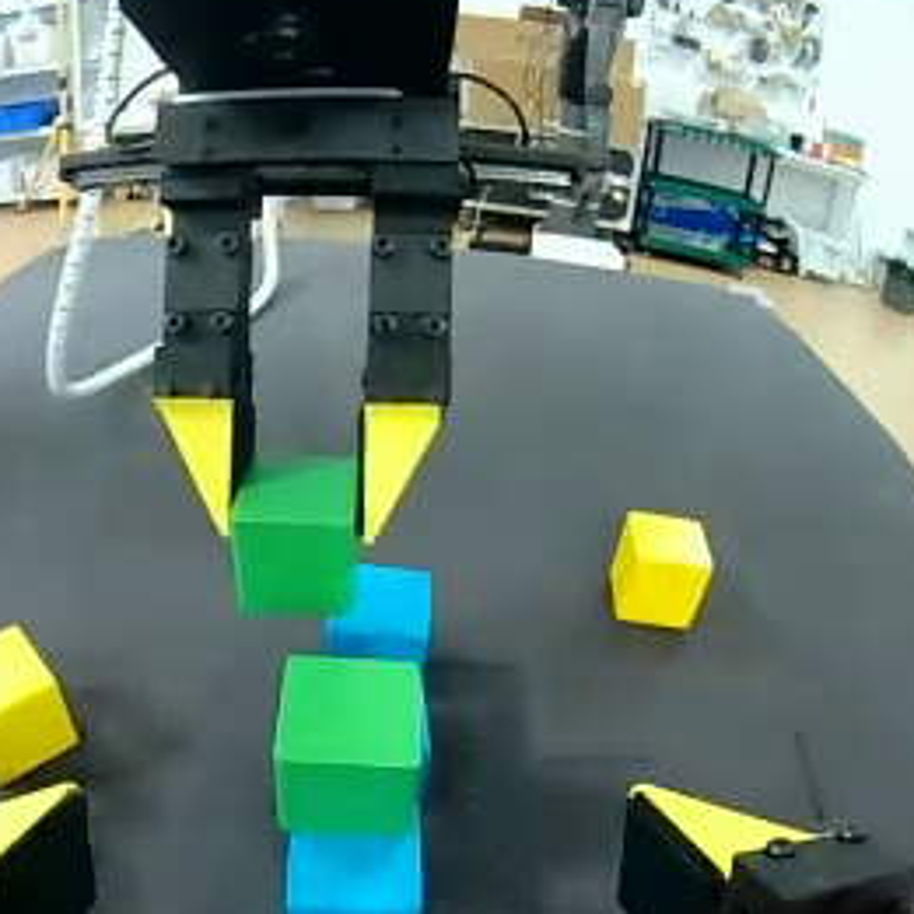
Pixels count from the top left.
Looking at the green cube seen at x=348, y=719, how wide is it? A rough figure will do. Reply in plain English.
To fit around the green cube seen at x=348, y=719, the fingers should spread 3 centimeters.

